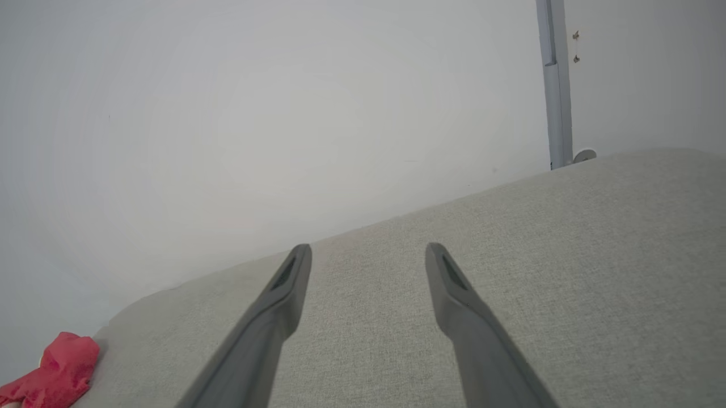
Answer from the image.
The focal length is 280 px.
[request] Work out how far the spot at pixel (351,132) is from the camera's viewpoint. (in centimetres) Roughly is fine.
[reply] 51 centimetres
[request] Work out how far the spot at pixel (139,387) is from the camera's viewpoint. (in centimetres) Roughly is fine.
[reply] 34 centimetres
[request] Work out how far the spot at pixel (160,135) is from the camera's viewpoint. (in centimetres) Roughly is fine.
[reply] 52 centimetres
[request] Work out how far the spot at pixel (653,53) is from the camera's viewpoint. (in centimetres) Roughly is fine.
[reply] 46 centimetres
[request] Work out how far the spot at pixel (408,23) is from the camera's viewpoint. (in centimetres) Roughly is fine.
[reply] 42 centimetres
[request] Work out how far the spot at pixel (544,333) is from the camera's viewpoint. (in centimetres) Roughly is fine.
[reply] 20 centimetres
